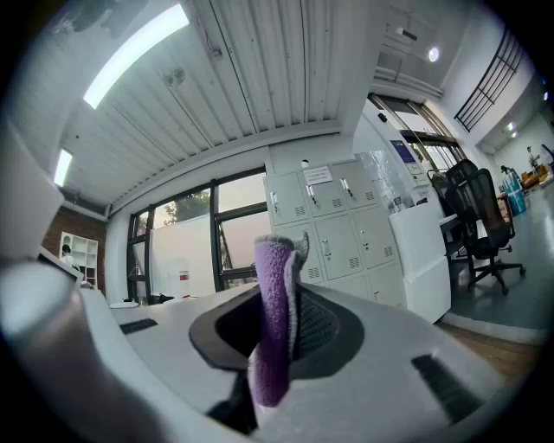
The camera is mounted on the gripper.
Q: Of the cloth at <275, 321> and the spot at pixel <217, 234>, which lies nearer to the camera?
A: The cloth at <275, 321> is closer.
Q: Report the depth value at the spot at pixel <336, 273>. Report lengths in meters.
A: About 0.80 meters.
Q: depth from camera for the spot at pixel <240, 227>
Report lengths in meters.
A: 1.86 meters.
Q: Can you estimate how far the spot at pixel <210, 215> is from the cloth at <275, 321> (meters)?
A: I get 2.01 meters.
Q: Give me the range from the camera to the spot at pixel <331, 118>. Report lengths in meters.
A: Estimated at 1.59 meters.
